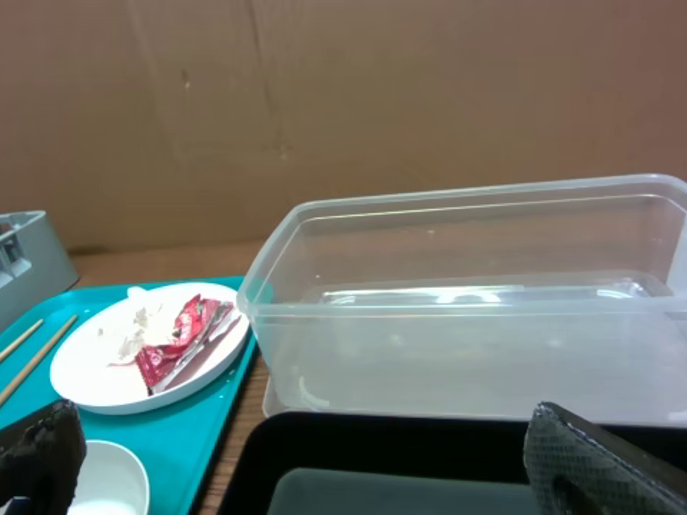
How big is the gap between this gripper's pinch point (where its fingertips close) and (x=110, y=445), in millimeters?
228

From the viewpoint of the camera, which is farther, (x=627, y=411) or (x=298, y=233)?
(x=298, y=233)

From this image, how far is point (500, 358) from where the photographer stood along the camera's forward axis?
0.949 ft

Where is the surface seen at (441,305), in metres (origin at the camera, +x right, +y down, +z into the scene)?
(0.056, 0.028, 0.273)

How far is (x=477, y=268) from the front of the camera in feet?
1.49

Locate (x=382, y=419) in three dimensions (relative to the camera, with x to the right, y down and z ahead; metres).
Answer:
(0.023, 0.095, 0.276)

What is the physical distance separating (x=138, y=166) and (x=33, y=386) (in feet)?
1.07

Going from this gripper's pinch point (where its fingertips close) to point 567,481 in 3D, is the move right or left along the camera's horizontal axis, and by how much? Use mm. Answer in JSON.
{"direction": "right", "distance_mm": 48}

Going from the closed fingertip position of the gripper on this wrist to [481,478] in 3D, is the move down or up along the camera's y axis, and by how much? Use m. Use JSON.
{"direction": "down", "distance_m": 0.092}

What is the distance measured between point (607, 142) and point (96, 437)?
0.60 m

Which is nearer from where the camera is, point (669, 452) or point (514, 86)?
point (669, 452)

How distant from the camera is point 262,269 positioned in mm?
339

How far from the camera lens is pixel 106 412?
1.157 feet

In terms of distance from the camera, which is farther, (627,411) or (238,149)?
(238,149)

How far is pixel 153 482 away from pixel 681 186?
0.42m

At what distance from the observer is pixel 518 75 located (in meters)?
0.53

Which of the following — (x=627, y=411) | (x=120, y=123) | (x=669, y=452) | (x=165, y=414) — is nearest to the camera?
(x=669, y=452)

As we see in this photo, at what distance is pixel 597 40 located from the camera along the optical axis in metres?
0.51

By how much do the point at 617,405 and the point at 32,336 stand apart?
54.6 cm

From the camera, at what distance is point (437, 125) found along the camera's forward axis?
561mm

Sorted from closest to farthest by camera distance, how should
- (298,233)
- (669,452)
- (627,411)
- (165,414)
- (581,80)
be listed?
1. (669,452)
2. (627,411)
3. (165,414)
4. (298,233)
5. (581,80)

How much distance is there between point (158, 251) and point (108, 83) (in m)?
0.24

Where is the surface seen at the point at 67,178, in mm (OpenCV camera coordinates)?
(-401, -116, 640)

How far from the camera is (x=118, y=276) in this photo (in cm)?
61.4

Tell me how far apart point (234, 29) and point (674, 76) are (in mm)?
480

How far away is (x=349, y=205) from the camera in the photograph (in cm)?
43.7

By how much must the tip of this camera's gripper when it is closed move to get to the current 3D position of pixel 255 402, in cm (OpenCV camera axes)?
(-6.0, 7.9, 26.4)
